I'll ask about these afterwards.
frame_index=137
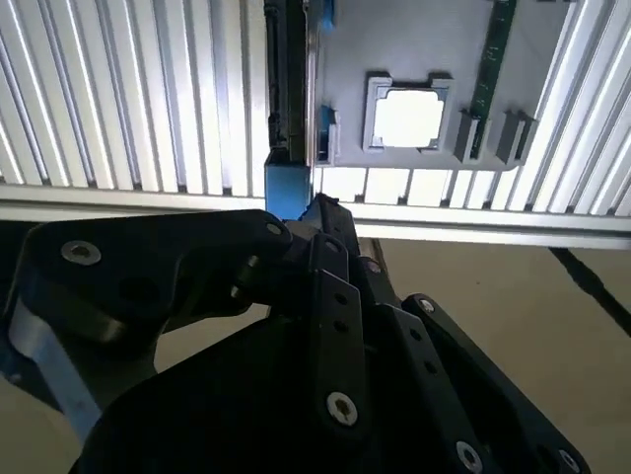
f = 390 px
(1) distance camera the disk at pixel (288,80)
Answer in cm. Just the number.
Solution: 15.5
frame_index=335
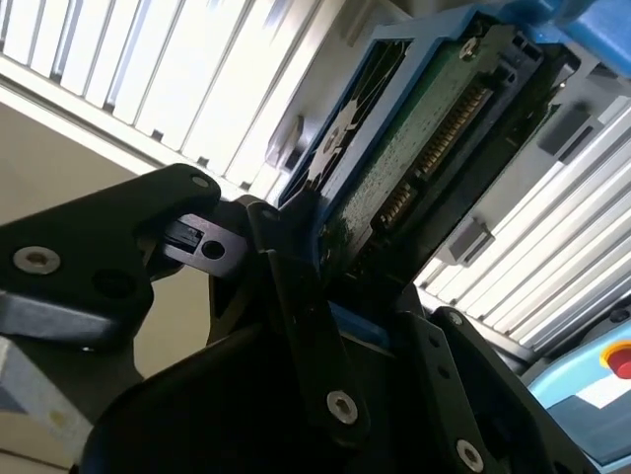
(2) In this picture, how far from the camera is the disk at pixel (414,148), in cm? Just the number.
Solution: 10.3
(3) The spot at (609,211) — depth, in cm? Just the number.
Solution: 33.9
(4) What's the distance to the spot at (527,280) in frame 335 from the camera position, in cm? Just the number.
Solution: 38.0
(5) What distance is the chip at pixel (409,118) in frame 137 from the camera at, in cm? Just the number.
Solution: 29.2
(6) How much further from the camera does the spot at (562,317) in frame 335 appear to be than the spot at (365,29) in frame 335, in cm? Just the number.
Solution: 14.2
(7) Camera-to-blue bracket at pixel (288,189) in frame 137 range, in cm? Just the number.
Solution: 17.3
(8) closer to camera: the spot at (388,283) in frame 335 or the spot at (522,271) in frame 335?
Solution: spot at (388,283) in frame 335
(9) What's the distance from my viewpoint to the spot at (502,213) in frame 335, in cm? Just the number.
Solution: 33.4
